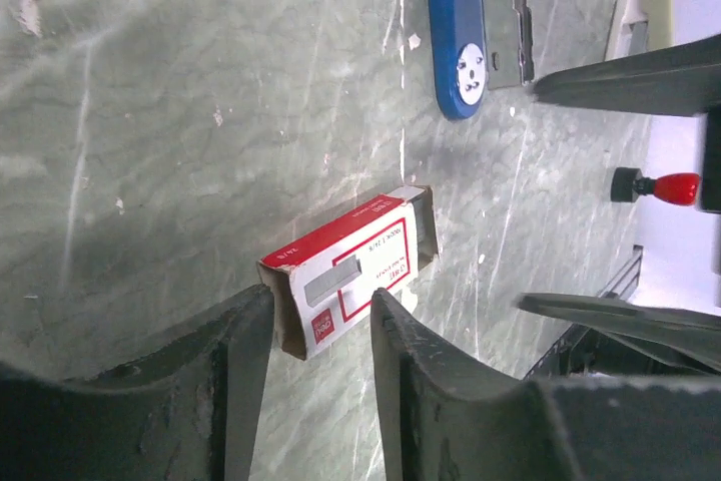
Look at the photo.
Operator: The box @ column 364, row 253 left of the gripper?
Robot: no
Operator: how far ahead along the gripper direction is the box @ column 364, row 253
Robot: Close to 0.8in.
